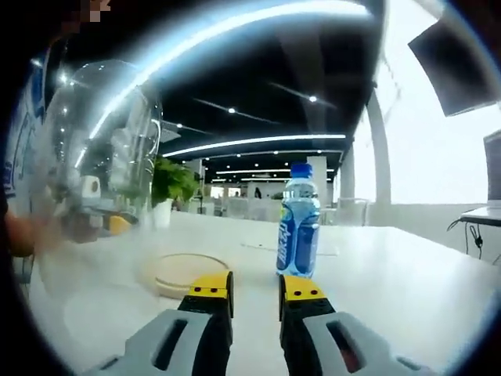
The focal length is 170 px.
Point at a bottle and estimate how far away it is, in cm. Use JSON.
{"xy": [298, 229], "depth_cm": 24.7}
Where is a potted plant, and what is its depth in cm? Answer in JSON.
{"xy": [174, 183], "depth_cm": 59.7}
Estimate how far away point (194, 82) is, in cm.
227.8
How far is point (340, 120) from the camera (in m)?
3.197
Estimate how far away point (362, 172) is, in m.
3.066
